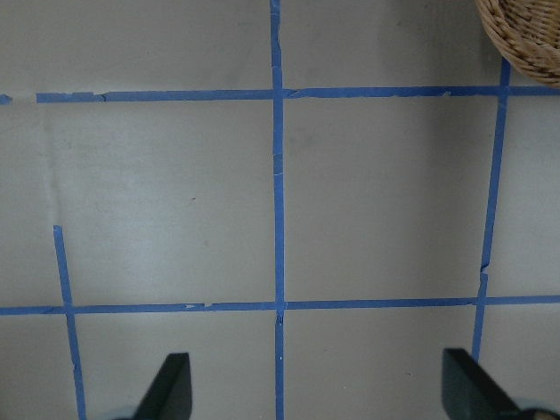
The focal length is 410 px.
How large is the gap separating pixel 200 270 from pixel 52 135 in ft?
0.694

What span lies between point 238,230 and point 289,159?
0.321ft

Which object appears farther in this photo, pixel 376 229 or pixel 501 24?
pixel 376 229

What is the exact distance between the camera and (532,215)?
464 mm

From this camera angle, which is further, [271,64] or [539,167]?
[539,167]

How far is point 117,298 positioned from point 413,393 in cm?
37.8

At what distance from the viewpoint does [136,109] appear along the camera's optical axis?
431 millimetres

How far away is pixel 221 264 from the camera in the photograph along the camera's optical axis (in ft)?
1.546

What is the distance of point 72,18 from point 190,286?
30.5 cm

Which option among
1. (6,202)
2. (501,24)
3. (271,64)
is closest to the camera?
(501,24)

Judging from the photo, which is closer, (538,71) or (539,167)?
(538,71)

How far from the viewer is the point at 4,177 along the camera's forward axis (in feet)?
1.462

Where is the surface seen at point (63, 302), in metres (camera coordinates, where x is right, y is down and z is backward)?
(-0.249, 0.106, -0.478)

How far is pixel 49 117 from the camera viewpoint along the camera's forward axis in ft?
1.417

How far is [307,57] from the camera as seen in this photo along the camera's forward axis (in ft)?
1.387

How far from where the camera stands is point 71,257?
1.530ft

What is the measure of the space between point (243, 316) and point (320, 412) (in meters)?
0.163

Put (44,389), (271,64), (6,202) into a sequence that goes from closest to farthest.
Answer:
(271,64) → (6,202) → (44,389)

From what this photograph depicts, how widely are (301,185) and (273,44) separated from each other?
5.83 inches

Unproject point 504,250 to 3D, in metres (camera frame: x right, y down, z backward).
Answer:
(0.258, 0.047, -0.473)

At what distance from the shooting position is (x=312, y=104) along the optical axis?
0.433 metres

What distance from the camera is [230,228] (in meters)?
0.462

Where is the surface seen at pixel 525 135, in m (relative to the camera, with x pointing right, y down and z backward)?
(0.265, -0.080, -0.444)
